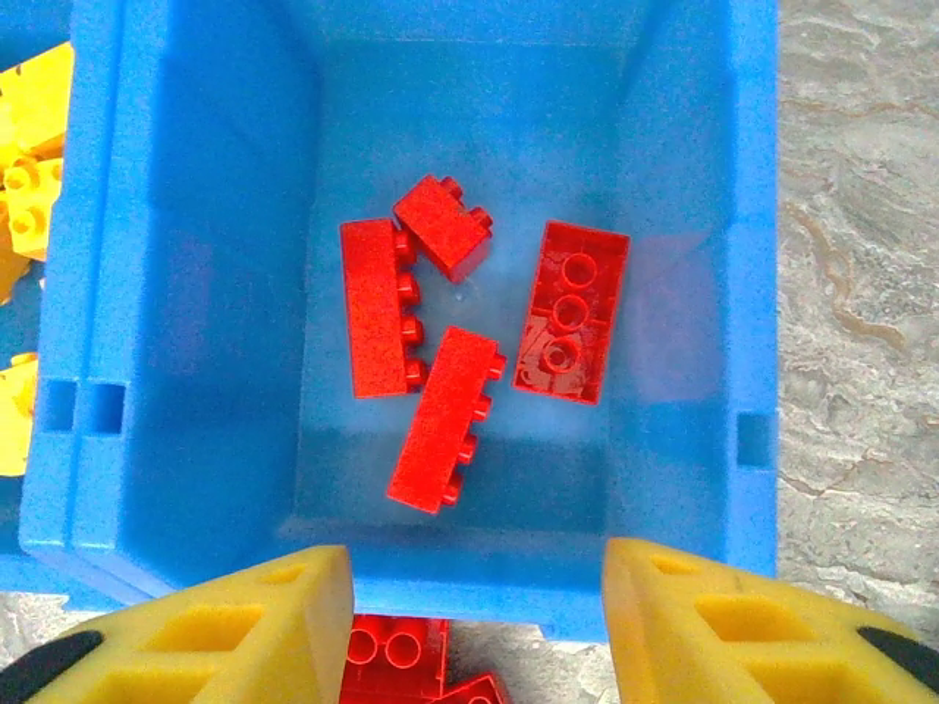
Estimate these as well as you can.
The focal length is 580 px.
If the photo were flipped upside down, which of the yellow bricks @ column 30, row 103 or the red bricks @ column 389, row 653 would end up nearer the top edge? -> the red bricks
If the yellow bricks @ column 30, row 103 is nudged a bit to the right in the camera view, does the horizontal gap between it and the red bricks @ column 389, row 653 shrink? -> yes
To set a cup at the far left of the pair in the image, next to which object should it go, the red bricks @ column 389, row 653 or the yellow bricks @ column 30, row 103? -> the yellow bricks
